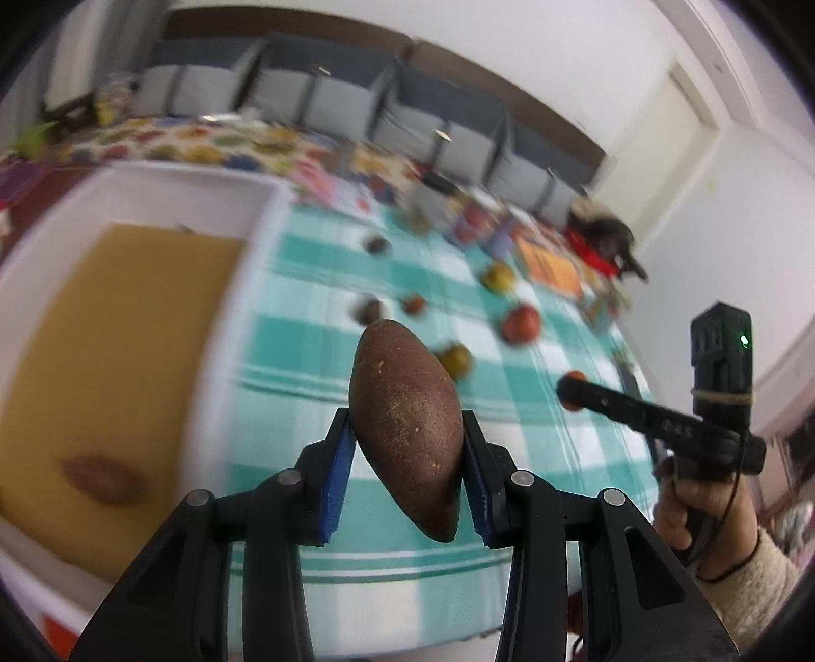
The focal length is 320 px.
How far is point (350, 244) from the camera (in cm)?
50.1
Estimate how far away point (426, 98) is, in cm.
105.0
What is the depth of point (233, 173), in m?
0.331
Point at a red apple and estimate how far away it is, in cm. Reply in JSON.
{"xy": [522, 325], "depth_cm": 46.1}
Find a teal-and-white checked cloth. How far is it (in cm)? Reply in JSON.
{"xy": [383, 589], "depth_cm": 20.5}
